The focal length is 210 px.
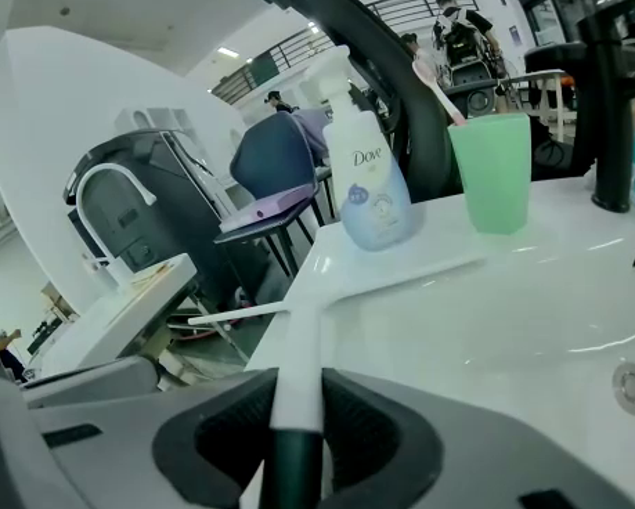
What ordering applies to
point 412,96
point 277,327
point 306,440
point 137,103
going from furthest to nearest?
point 137,103 → point 412,96 → point 277,327 → point 306,440

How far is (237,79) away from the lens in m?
4.37

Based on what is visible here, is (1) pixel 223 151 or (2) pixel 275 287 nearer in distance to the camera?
(2) pixel 275 287

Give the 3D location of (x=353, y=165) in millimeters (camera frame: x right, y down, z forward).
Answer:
(29, -70, 159)

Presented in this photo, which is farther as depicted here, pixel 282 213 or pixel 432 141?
pixel 282 213

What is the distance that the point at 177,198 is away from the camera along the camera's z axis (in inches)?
32.01

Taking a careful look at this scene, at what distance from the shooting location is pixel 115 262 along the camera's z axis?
44.7cm

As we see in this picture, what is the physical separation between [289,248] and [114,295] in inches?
26.15

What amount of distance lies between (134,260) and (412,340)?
1097 mm

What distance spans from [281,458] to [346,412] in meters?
0.03

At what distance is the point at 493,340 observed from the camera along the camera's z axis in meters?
0.09

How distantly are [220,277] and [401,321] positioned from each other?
0.98 metres

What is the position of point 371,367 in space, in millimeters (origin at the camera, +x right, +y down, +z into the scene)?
(31, 63, 107)

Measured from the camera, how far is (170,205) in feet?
2.54

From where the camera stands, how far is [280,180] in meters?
0.92

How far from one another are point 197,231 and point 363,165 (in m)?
0.93

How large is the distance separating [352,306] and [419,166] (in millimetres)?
265

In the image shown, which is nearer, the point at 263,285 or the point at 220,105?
the point at 263,285

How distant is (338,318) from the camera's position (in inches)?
5.80

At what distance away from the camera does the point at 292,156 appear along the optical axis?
860 millimetres

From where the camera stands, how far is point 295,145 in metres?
0.84

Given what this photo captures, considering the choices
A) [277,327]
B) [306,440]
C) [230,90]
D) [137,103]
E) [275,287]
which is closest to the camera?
[306,440]

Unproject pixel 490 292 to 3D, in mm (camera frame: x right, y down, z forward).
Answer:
(113, 23, 114)
